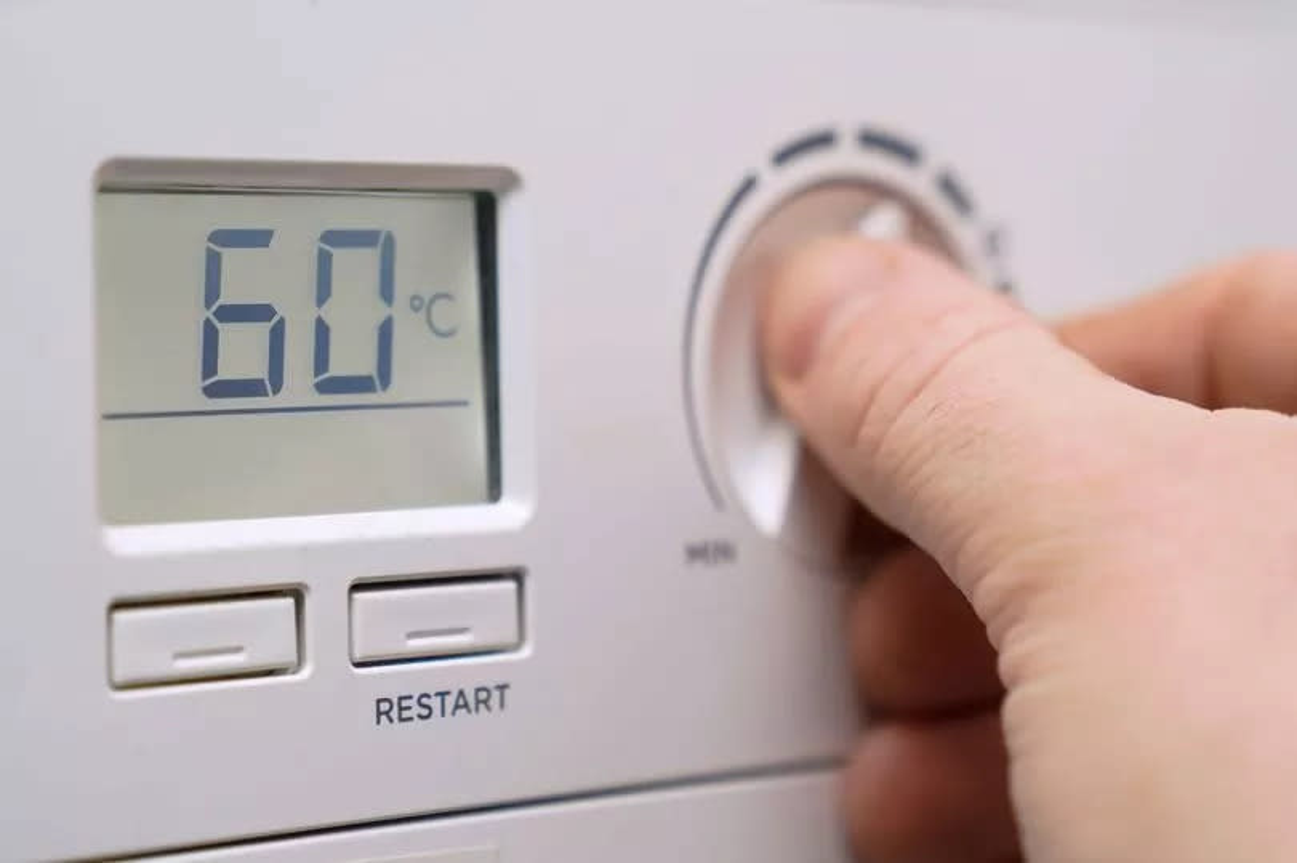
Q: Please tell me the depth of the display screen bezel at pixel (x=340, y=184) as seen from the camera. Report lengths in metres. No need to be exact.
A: 0.24
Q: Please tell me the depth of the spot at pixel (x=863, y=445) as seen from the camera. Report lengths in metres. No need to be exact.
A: 0.24
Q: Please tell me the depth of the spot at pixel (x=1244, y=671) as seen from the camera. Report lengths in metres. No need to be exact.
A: 0.21
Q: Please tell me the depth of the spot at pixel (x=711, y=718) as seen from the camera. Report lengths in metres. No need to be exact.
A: 0.26
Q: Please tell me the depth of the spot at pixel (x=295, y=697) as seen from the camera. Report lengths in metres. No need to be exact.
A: 0.24
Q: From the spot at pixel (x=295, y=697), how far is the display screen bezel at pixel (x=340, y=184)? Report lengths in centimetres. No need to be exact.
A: 6
